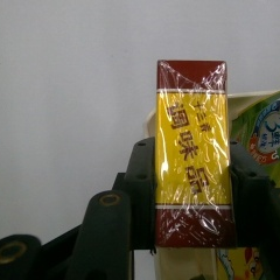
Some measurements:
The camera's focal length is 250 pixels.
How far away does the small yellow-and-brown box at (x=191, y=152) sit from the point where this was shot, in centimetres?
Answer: The small yellow-and-brown box at (x=191, y=152) has a depth from the camera of 9 centimetres.
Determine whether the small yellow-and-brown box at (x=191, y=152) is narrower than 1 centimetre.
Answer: No.
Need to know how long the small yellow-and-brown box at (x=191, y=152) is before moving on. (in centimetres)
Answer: The length of the small yellow-and-brown box at (x=191, y=152) is about 6 centimetres.
